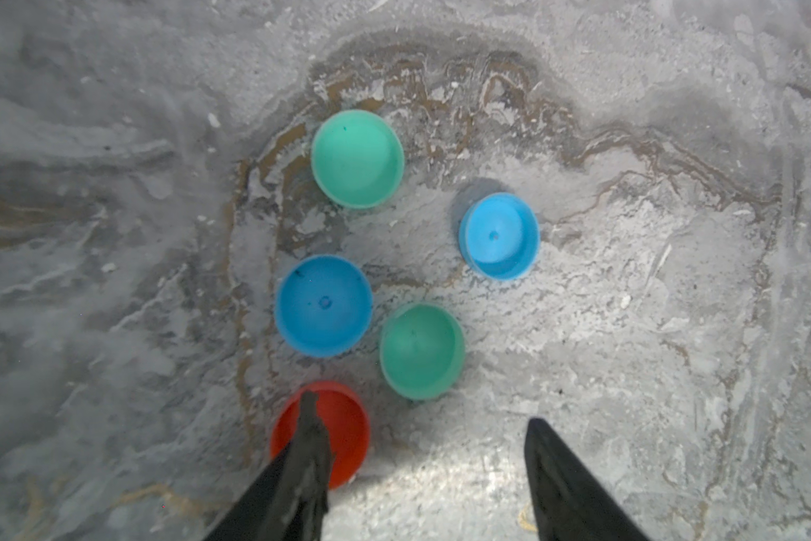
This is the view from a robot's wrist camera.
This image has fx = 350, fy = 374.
(1) Give the straight-line distance between the red cap at 353,434 and the tool tip. Reply in plain English.
Solution: approx 2 centimetres
